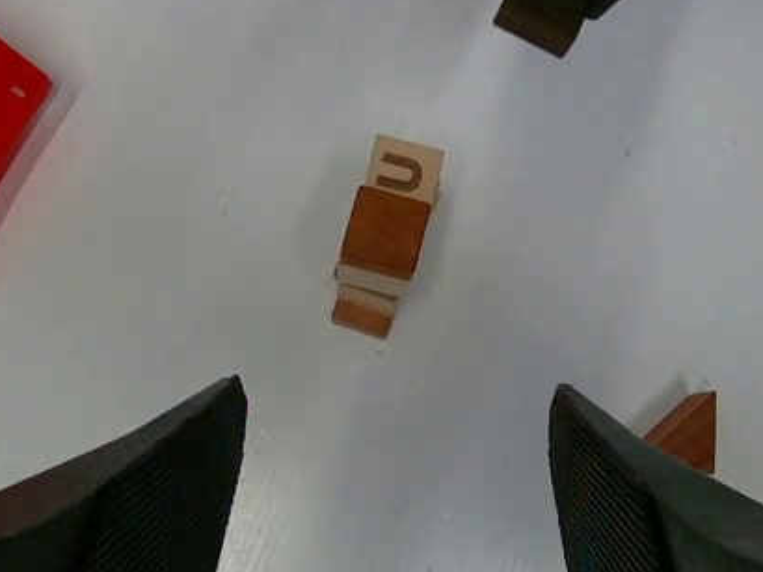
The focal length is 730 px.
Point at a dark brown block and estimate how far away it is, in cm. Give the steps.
Position in the image: (389, 222)
Endpoints: (374, 273), (395, 194)
Apparent size = sqrt((395 - 374)^2 + (273 - 194)^2) = 82 px
Real size ≈ 3.3 cm
Depth = focal length * real size / apparent size = 730 * 3.3 / 82 = 29.4 cm
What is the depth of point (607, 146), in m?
0.420
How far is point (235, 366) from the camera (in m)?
0.369
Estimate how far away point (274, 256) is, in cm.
38.4
